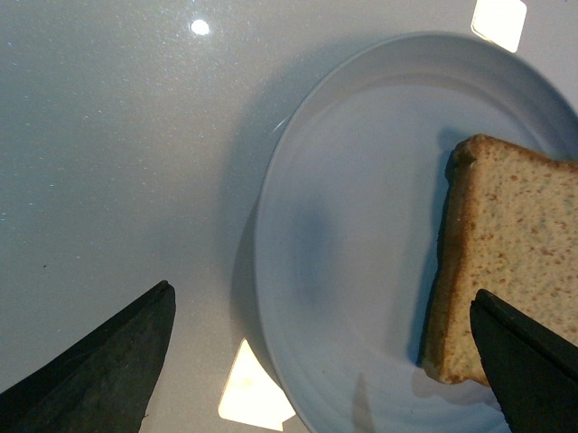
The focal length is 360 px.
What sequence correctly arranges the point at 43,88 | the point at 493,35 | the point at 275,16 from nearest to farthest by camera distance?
the point at 43,88, the point at 275,16, the point at 493,35

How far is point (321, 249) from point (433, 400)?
93mm

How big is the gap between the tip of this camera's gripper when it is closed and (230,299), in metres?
0.060

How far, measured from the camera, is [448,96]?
18.2 cm

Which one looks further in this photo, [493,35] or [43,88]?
[493,35]

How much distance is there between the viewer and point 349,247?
0.162 metres

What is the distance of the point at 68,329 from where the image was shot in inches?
5.23

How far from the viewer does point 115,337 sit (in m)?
0.075

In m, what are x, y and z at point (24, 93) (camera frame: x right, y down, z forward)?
(-0.100, -0.049, 0.136)

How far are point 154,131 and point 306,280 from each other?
8.9 cm

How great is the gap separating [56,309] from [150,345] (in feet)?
0.231

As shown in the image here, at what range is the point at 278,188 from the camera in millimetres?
150

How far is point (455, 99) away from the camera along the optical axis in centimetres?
18.4

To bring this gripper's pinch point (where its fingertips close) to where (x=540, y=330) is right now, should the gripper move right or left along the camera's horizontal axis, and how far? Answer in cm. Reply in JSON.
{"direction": "right", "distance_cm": 4.9}

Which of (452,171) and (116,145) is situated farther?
(452,171)

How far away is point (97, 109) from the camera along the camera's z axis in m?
0.143

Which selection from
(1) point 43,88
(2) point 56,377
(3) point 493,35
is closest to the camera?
(2) point 56,377

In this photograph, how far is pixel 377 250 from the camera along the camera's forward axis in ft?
0.545

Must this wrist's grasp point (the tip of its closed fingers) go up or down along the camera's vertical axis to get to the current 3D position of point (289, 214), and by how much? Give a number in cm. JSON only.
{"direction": "up", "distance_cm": 2.4}

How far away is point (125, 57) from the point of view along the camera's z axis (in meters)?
0.148

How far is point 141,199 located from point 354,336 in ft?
0.355

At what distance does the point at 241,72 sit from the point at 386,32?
0.274ft

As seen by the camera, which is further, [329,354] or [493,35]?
[493,35]

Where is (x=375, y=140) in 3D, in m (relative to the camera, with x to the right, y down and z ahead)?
(0.041, -0.038, 0.170)

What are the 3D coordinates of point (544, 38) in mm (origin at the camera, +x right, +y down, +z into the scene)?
(164, -117, 228)

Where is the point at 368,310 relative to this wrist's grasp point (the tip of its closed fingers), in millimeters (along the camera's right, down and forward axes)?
(27, 19, 61)

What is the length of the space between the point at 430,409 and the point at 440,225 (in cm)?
8.8
